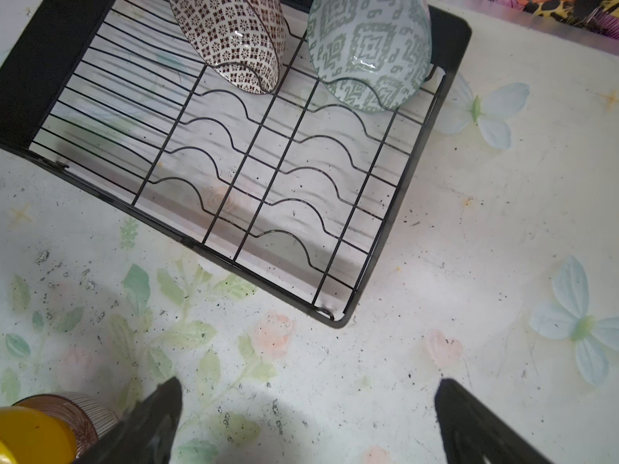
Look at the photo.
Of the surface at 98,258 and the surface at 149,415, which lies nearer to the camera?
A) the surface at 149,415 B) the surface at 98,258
A) the surface at 149,415
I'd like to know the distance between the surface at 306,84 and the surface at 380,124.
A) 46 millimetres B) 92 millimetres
B) 92 millimetres
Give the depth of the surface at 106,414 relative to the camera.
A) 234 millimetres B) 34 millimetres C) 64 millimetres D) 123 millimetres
A) 234 millimetres
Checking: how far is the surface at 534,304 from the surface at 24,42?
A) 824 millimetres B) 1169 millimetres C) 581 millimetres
C) 581 millimetres
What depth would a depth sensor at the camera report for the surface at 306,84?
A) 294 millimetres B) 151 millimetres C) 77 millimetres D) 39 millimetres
A) 294 millimetres
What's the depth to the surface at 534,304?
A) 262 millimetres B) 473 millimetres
A) 262 millimetres
